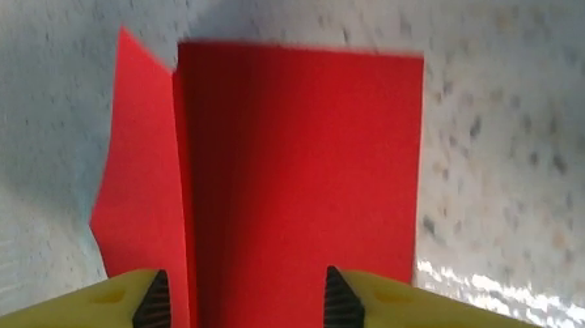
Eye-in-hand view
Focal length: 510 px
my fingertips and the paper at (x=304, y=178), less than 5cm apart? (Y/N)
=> N
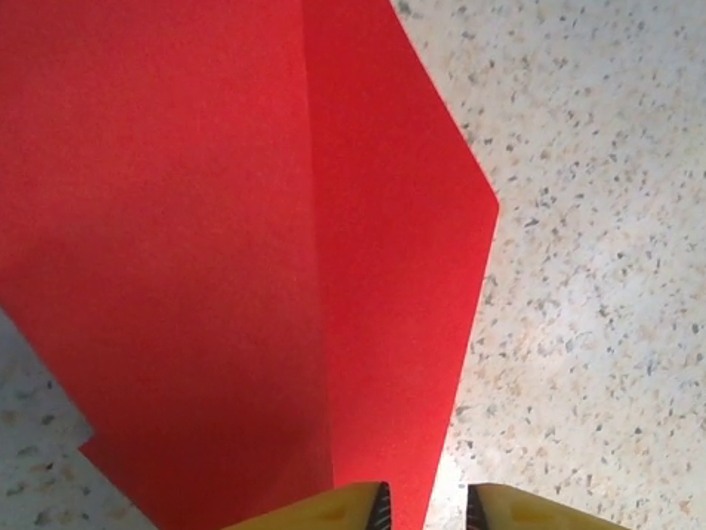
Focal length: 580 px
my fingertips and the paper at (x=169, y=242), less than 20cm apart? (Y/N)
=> Y
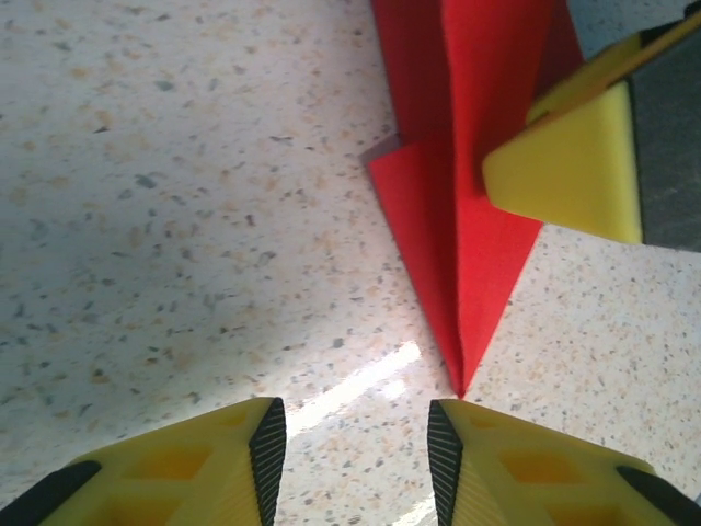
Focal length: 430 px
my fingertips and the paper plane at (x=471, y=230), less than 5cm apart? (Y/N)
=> N
